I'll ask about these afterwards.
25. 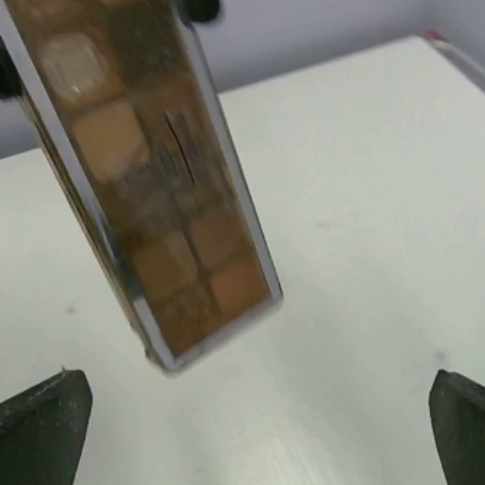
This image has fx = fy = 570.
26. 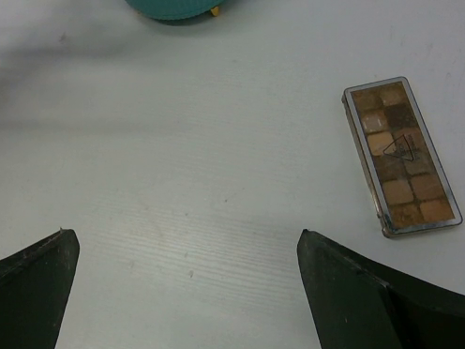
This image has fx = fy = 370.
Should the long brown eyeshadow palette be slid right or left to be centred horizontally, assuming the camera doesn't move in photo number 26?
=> left
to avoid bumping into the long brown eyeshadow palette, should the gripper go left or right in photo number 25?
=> right
